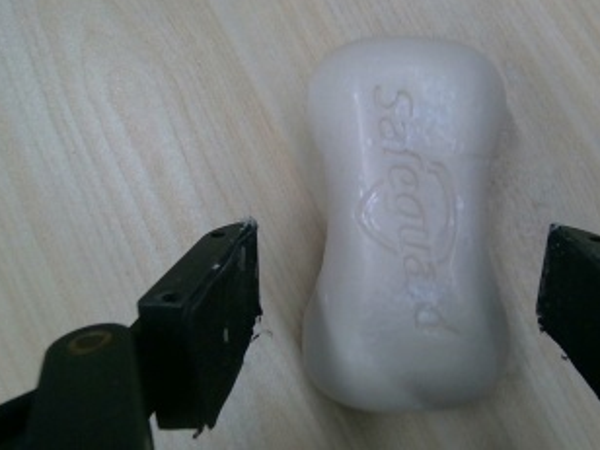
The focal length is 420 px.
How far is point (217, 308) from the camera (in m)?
0.074
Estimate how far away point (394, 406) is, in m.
0.098
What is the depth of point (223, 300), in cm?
7.6
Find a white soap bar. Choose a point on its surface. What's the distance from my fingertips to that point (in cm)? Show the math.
Where the fingertips would meet: at (390, 248), depth: about 11.2 cm
White soap bar: at (410, 225), depth: about 9.4 cm
Ahead = object depth - fingertip depth = 9.4 - 11.2 = -1.8 cm
Right of the fingertips: about 0.3 cm
Down from the fingertips: about -0.7 cm
Distance = sqrt(ahead^2 + right^2 + down^2) = sqrt((-1.8)^2 + 0.3^2 + (-0.7)^2) = 2.0 cm
